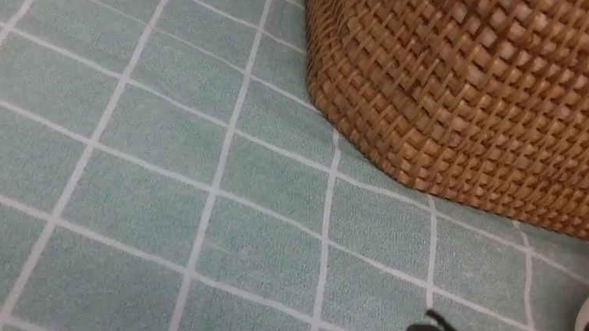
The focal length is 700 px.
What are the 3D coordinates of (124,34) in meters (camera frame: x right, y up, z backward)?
(-0.075, 0.058, -0.307)

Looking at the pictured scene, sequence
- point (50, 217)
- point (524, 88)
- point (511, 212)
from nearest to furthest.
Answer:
1. point (50, 217)
2. point (524, 88)
3. point (511, 212)

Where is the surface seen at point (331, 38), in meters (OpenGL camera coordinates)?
(0.017, 0.059, -0.330)

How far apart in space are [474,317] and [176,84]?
156 mm

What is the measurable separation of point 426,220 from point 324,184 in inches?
1.96

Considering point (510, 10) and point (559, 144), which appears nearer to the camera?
point (510, 10)

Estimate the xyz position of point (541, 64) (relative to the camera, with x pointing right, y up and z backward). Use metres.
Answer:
(0.093, 0.038, -0.277)

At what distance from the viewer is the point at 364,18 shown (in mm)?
310

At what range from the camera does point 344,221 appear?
11.32 inches

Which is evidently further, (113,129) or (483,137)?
(483,137)

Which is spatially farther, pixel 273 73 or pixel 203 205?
pixel 273 73

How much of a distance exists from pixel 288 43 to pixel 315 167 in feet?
0.280

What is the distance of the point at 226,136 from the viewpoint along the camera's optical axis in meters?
0.291

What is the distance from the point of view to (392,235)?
11.61 inches

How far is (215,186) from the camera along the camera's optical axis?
0.269 meters

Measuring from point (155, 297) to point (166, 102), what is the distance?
0.315ft

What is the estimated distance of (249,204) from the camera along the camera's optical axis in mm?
271

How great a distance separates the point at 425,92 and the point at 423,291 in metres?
0.081

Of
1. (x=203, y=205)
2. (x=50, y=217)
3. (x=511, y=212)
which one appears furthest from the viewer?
(x=511, y=212)

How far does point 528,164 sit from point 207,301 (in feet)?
0.523

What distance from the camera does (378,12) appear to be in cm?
30.4

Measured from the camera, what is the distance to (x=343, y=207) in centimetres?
29.3

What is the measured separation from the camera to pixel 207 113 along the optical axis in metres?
0.296
